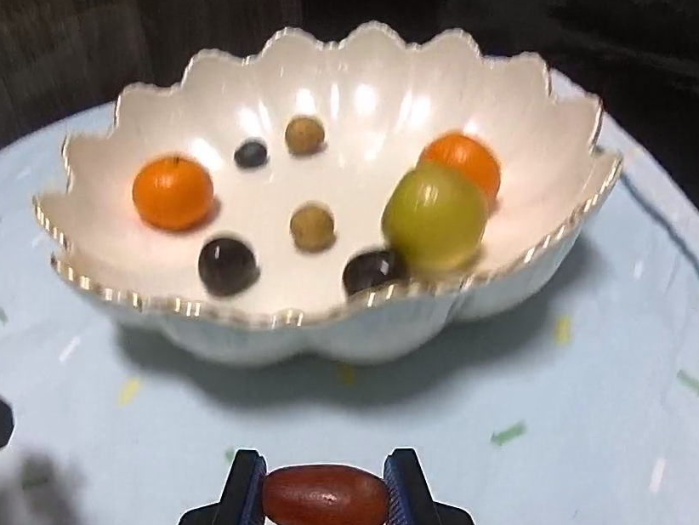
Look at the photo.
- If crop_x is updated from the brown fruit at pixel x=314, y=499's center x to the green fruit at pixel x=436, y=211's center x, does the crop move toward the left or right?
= right
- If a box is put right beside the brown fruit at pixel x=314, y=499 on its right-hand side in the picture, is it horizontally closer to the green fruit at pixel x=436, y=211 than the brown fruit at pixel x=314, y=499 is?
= yes
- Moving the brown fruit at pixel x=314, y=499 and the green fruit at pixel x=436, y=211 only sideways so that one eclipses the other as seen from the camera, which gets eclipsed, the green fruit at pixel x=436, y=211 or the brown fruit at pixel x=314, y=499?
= the green fruit
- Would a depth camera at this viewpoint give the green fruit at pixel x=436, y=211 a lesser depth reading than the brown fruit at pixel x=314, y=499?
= no
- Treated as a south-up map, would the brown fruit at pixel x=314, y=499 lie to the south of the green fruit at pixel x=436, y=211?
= no
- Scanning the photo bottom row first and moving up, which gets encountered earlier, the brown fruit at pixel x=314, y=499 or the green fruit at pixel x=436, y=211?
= the brown fruit
